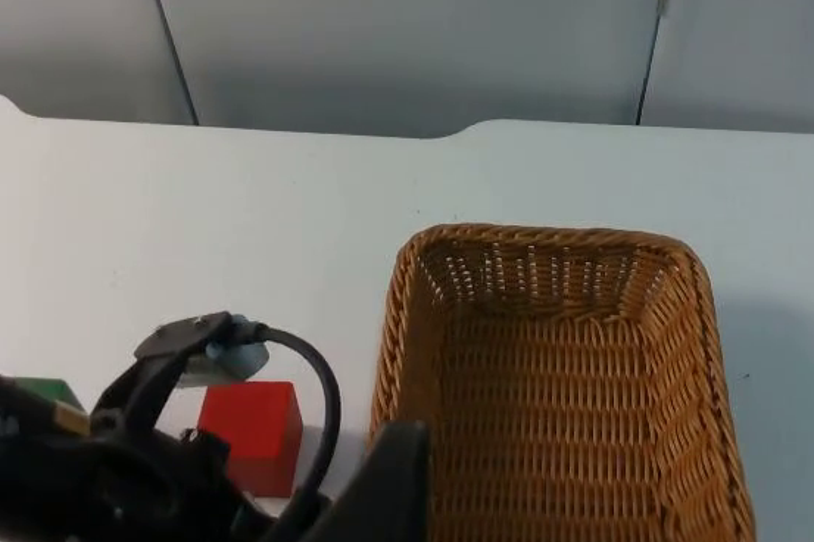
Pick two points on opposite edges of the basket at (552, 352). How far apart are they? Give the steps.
Physical span: about 19.9 cm
Edges: (374, 399), (726, 399)
Span in the image = 726 - 374 = 352 px
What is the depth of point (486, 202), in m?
0.70
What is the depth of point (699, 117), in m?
0.79
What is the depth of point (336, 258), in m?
0.66
